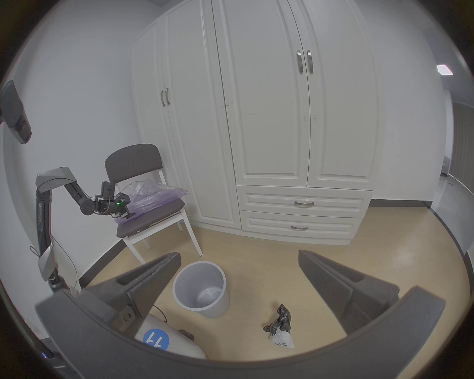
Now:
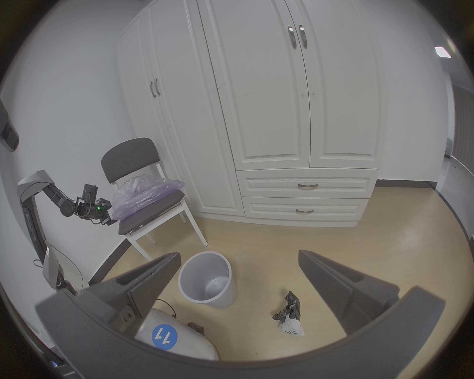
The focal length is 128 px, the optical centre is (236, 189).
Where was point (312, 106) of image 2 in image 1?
[312, 129]
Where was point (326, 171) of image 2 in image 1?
[322, 191]
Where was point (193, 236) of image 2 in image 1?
[189, 245]
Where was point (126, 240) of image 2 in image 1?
[121, 242]
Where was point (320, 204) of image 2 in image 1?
[314, 221]
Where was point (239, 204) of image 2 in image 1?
[236, 217]
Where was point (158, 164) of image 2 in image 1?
[160, 171]
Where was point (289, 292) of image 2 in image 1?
[281, 305]
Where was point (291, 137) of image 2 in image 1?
[291, 157]
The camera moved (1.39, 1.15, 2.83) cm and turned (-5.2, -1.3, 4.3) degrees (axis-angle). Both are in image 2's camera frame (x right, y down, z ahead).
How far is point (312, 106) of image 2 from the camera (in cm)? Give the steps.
Match in image 1: (312, 129)
Lens distortion: too large to triangulate
Estimated depth ≈ 43.2 cm
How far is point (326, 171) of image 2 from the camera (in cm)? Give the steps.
Match in image 1: (322, 191)
Lens distortion: too large to triangulate
Estimated depth ≈ 55.8 cm
